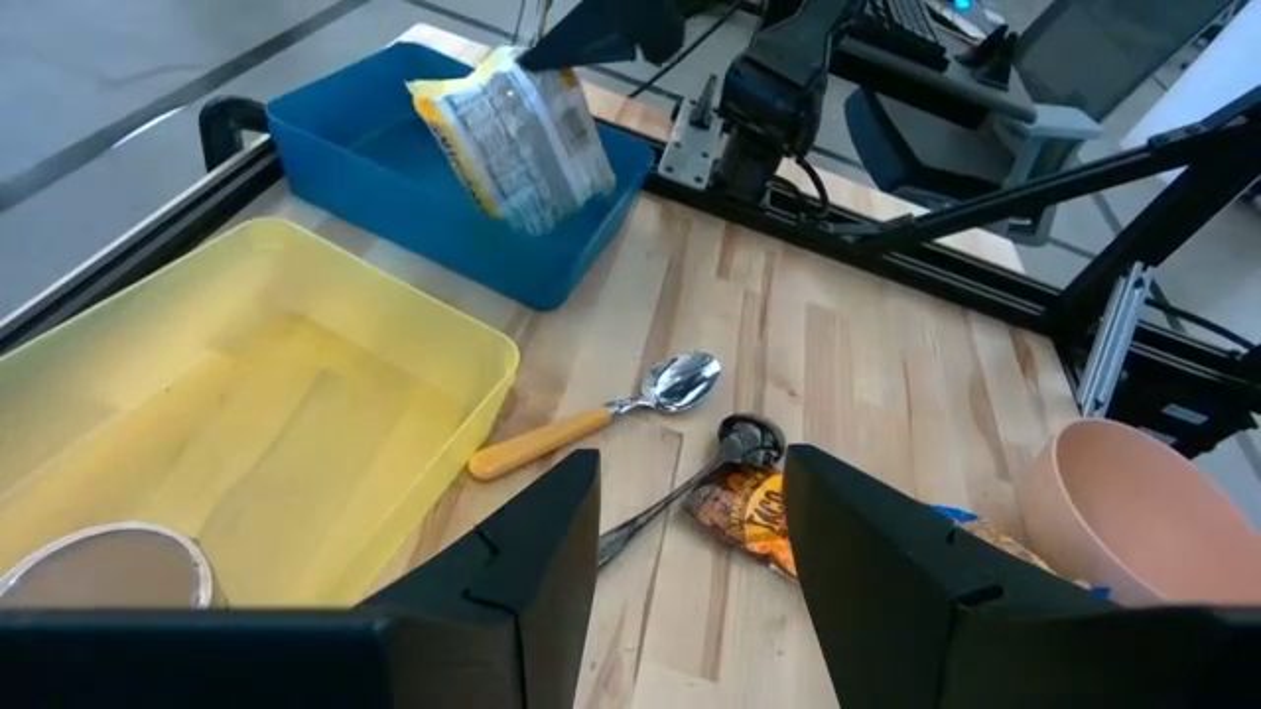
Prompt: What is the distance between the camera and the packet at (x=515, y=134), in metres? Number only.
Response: 0.426

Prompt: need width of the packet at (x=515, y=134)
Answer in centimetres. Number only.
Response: 10.7

